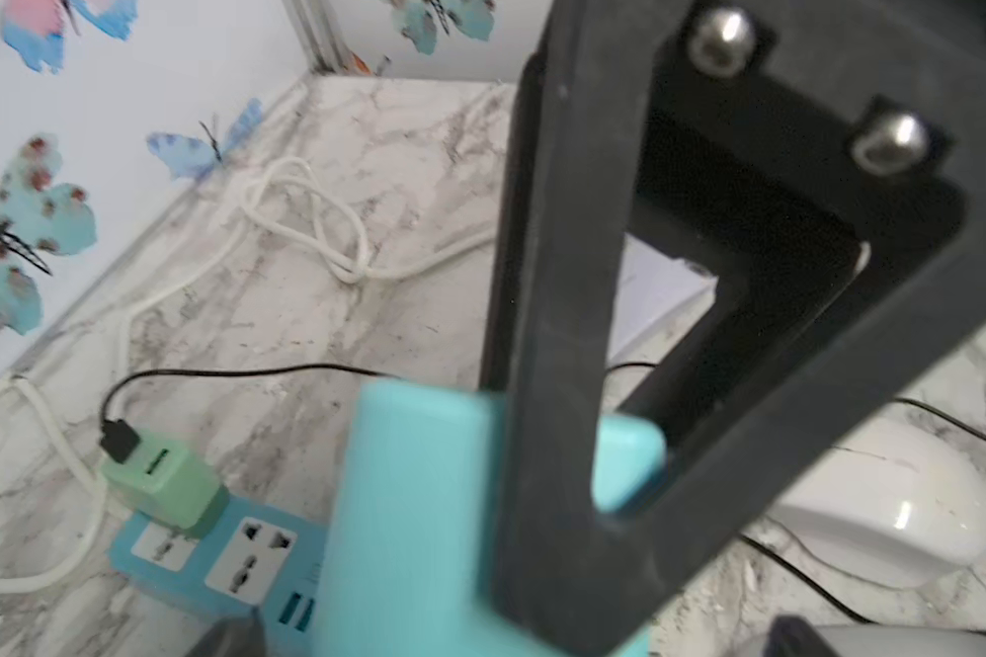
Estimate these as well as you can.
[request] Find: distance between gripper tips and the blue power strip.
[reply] 266mm
